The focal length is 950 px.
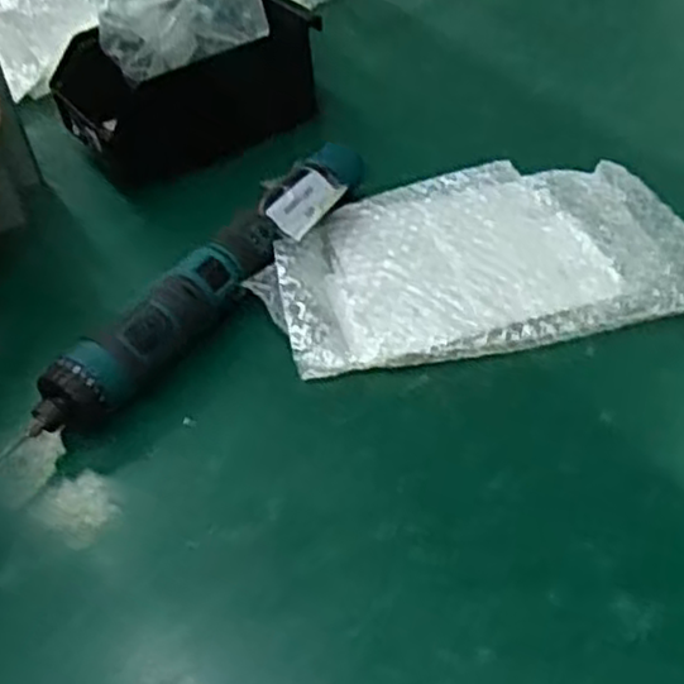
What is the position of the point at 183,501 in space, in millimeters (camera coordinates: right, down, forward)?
(-77, 78, 470)

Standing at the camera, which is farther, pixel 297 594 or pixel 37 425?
pixel 37 425

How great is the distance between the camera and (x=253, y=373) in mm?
523

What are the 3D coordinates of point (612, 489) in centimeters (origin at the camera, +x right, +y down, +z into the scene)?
(13.0, 7.1, 45.3)

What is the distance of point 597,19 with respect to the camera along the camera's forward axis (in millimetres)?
812

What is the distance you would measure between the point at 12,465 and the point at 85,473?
37mm

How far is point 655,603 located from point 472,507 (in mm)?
94

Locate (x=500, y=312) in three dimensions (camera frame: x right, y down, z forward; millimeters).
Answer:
(89, -16, 531)

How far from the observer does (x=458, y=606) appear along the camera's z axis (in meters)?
0.415

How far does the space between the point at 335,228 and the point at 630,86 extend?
28.9cm

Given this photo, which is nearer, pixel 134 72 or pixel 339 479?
pixel 339 479

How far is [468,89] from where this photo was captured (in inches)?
29.64

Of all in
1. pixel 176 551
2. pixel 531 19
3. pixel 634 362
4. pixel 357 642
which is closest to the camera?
pixel 357 642

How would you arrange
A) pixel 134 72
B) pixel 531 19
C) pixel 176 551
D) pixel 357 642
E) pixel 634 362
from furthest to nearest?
1. pixel 531 19
2. pixel 134 72
3. pixel 634 362
4. pixel 176 551
5. pixel 357 642

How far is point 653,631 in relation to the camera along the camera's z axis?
39.4 centimetres

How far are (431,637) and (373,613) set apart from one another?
0.029 m

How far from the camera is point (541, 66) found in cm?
77.1

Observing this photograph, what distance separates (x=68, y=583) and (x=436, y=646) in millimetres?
176

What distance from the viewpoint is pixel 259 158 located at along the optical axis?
680 millimetres

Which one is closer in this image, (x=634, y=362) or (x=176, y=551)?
(x=176, y=551)

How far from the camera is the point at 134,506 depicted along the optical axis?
472 mm

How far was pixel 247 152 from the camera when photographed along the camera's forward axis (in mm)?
685

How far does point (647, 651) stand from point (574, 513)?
0.076 metres
